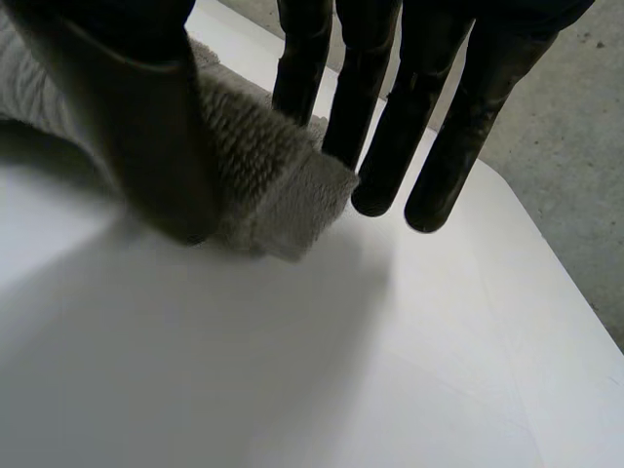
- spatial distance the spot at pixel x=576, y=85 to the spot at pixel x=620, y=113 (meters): 0.07
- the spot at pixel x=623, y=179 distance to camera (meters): 0.56
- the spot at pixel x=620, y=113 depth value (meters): 0.53
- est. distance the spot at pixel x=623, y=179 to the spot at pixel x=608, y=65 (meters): 0.17
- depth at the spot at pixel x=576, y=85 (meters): 0.53
